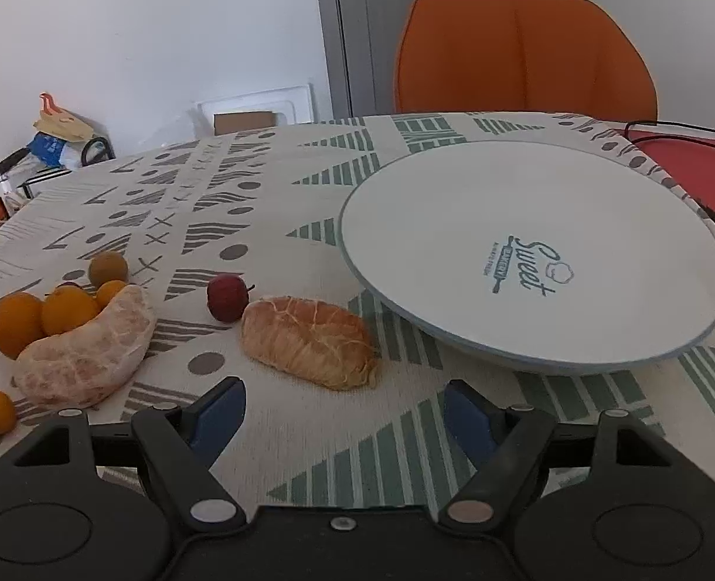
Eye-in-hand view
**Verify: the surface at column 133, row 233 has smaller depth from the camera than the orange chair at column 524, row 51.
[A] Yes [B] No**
A

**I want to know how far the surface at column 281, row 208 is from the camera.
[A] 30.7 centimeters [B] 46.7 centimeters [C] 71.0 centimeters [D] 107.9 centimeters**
A

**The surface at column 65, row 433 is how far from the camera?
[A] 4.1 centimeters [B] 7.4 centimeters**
B

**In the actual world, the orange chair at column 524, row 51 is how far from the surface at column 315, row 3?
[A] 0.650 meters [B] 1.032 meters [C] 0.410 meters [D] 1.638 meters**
B

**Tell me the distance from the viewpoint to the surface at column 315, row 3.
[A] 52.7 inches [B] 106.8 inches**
A

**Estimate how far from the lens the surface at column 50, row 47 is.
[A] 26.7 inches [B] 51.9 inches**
B

